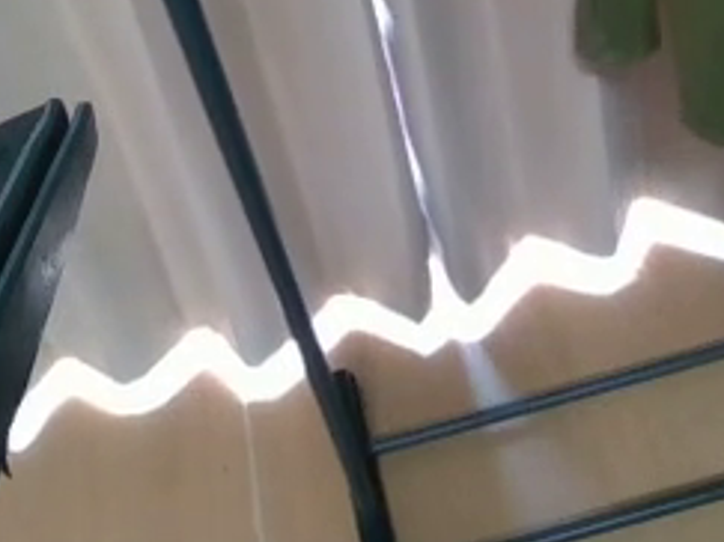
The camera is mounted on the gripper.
deeper object, the spot at (382, 162) vs the spot at (698, 239) = the spot at (698, 239)
measured depth of the spot at (213, 254) = 102 cm
the spot at (64, 373) depth = 114 cm
the spot at (549, 510) camera range = 103 cm
the spot at (272, 358) range from camera = 116 cm
the spot at (543, 492) z-depth = 104 cm
